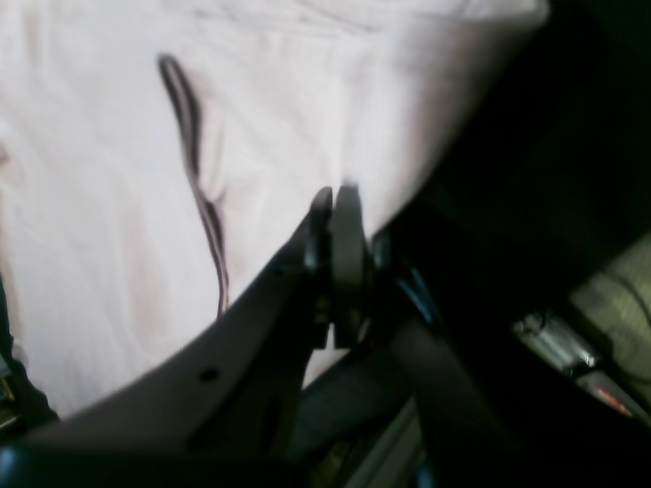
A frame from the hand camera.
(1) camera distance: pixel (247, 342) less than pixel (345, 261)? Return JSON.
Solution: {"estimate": true}
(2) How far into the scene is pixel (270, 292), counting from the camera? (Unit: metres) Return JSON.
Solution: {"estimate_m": 0.078}
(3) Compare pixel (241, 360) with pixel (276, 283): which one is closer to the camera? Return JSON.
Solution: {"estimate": "pixel (241, 360)"}
